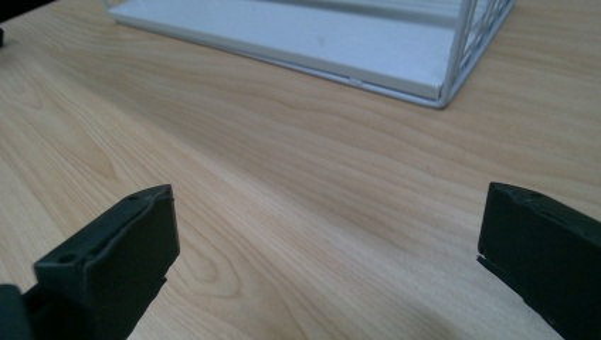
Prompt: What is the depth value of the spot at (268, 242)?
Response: I'd estimate 144 millimetres.

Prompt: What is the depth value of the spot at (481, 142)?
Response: I'd estimate 163 millimetres.

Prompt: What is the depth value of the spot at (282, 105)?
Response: I'd estimate 210 millimetres.

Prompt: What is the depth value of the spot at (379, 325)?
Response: I'd estimate 114 millimetres.

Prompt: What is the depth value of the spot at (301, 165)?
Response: I'd estimate 172 millimetres.

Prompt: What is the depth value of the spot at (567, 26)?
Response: I'd estimate 219 millimetres.

